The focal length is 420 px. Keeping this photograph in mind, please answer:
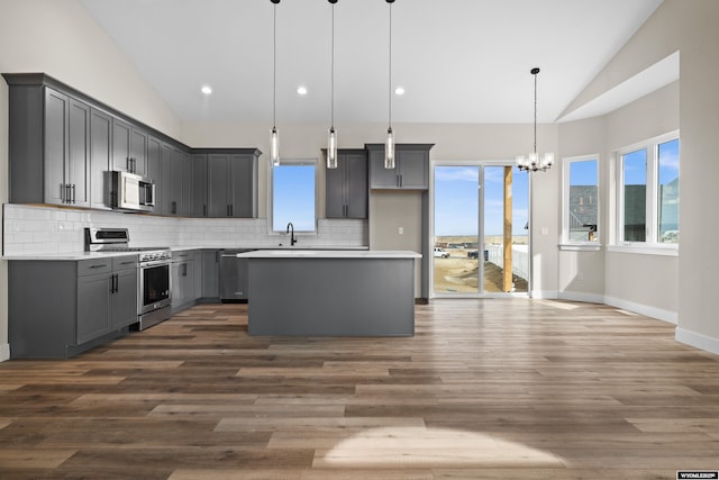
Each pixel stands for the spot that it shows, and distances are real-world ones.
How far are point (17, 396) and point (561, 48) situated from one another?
6.79 m

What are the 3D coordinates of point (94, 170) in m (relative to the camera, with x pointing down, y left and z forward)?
(-0.75, 2.83, 4.54)

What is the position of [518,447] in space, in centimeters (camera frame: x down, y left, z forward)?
(109, -84, 223)

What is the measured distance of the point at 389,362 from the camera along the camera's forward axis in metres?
3.71

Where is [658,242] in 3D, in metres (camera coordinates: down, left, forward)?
(0.03, -4.18, 5.92)

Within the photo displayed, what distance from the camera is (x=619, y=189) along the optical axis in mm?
6688

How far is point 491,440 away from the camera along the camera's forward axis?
2.31 meters

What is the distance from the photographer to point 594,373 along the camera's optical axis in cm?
342

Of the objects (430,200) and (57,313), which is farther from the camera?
(430,200)

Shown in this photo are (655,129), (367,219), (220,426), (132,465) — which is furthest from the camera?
(367,219)

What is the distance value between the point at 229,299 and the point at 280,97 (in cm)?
333

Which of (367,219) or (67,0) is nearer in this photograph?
(67,0)

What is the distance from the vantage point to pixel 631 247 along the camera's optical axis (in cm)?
625

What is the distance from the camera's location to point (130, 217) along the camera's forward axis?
5.90 meters

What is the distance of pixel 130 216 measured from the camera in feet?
19.4

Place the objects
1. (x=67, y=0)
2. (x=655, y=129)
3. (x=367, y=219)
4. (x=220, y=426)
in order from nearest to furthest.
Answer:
(x=220, y=426) → (x=67, y=0) → (x=655, y=129) → (x=367, y=219)

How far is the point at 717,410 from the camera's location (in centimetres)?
271

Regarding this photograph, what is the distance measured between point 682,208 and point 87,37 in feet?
22.6

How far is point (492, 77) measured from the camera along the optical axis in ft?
20.5

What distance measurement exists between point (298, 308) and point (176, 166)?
11.2ft

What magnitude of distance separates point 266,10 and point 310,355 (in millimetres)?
4048

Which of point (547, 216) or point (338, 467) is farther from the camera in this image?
point (547, 216)

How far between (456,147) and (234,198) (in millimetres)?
3926
